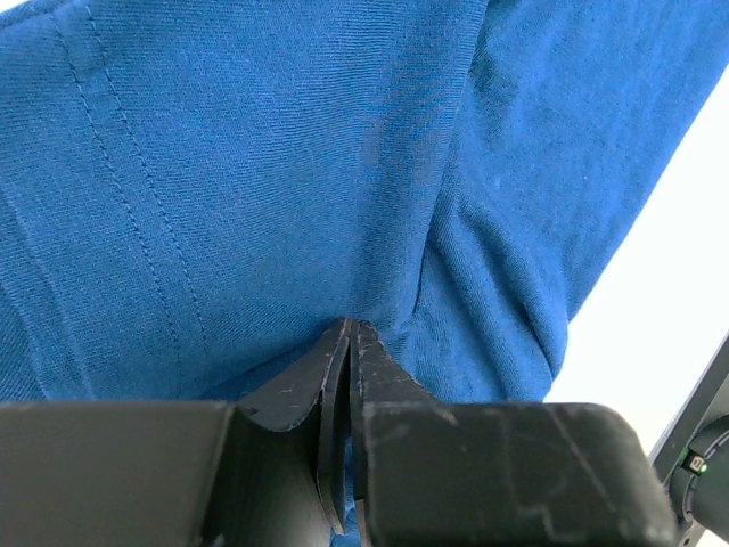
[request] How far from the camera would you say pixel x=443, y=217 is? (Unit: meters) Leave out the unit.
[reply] 0.143
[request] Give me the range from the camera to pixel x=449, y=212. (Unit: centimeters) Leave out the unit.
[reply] 14.3
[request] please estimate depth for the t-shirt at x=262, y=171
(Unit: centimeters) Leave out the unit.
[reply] 11.3
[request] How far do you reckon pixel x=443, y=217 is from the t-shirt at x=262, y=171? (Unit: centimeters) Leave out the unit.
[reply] 6.0
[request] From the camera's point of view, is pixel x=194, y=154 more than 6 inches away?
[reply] No
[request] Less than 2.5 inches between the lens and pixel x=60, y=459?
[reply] Yes
